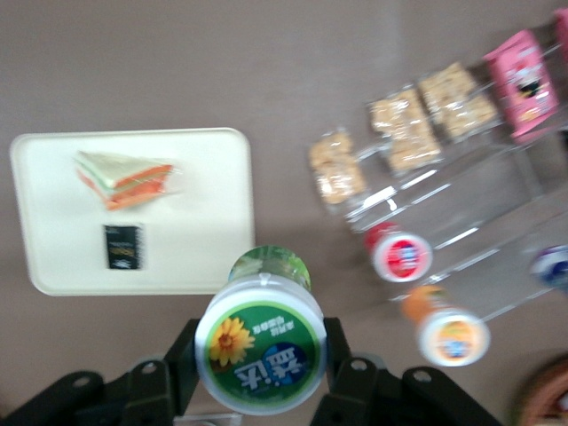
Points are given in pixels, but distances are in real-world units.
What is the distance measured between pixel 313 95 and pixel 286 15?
0.400 feet

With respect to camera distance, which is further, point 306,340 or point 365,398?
point 306,340

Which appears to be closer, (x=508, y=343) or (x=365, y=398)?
(x=365, y=398)

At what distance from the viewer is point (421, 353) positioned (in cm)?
57.9

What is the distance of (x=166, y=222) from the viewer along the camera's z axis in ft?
1.83

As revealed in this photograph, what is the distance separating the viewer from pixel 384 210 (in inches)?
21.22

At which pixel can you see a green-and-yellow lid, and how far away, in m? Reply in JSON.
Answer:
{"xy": [260, 342], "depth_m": 0.133}

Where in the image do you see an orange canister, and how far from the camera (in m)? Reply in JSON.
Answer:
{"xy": [451, 331], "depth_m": 0.324}

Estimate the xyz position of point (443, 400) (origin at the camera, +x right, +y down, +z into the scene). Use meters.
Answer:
(0.040, 0.049, 0.088)

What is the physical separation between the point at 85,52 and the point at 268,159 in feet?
1.07

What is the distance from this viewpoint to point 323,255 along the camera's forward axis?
558 mm

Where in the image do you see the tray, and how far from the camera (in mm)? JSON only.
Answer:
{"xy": [204, 230], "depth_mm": 558}

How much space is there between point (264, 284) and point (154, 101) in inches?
19.06

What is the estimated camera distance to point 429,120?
0.49 meters

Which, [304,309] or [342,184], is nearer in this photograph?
[304,309]

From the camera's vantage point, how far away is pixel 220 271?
0.57m

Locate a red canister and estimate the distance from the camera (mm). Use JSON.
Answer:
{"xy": [399, 254], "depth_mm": 378}

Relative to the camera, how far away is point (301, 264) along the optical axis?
213 millimetres

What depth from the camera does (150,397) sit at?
0.289 feet

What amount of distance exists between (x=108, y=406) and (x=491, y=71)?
0.60 m

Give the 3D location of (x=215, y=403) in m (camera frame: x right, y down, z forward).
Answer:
(-0.131, 0.342, 0.610)
